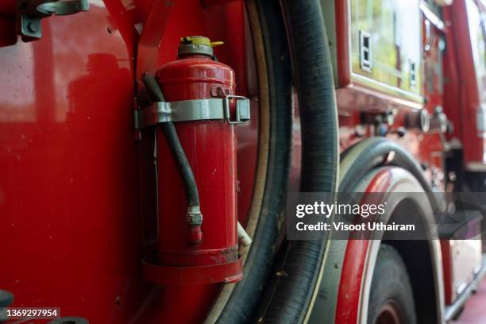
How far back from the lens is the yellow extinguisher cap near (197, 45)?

159 cm

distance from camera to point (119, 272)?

160 cm

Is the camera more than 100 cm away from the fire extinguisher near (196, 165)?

yes

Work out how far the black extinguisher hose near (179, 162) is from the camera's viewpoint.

152 cm

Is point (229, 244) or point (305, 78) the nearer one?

point (229, 244)

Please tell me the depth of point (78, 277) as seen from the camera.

150 cm

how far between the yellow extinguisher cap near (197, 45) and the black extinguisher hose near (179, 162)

26 cm

